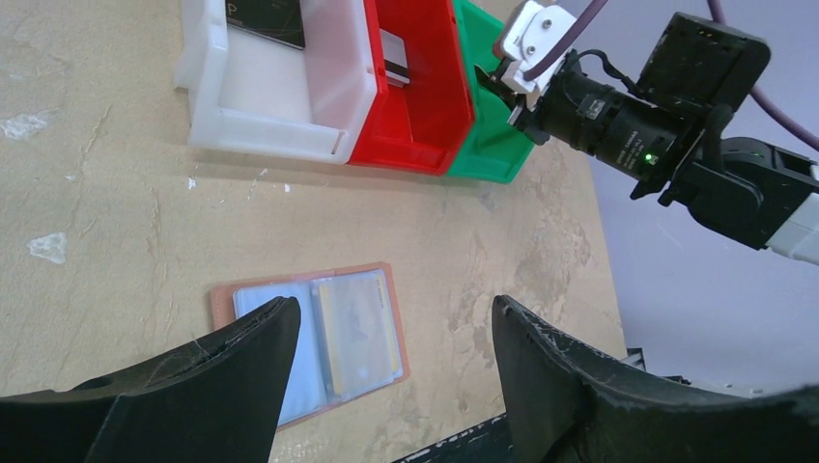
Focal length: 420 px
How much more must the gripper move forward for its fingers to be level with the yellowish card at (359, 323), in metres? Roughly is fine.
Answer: 0.09 m.
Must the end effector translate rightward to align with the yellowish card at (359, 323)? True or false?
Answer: False.
